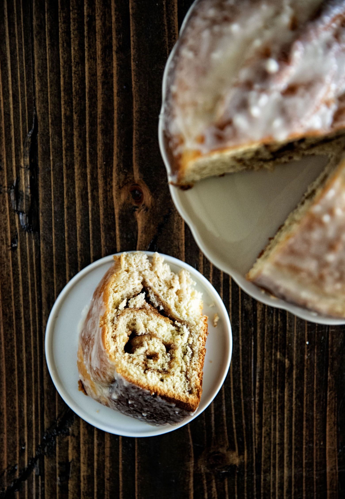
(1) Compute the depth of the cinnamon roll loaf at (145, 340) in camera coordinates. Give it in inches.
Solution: 15.4 in
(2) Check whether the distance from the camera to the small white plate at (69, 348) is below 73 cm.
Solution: Yes
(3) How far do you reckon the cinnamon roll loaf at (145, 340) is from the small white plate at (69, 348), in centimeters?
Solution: 8.2 cm
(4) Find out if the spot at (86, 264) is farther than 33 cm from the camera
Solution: Yes
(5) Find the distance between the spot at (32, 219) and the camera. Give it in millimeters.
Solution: 436 mm
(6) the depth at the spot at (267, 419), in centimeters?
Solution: 45.1 cm
